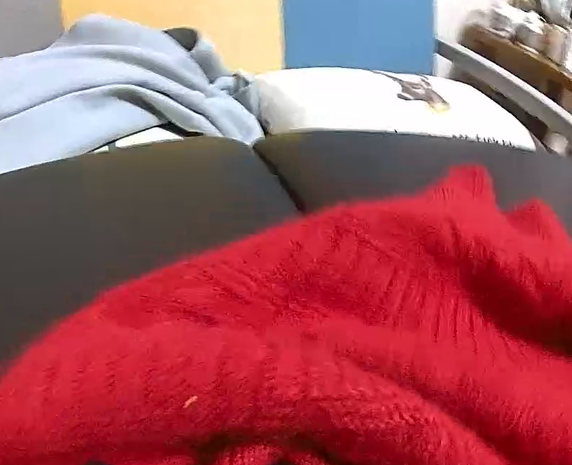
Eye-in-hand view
Question: Determine whether the point at (37, 170) is positioned farther from the camera than the point at (192, 367).
Answer: yes

Question: Length of the straight line joining the light blue garment at pixel (55, 93) and the point at (161, 205)? It may not be in the frame, in which case answer "missing".
Answer: 14.0 inches

Question: How much larger is the depth of the point at (16, 254) than that of the point at (81, 339)?
Answer: Just about 3.5 inches.

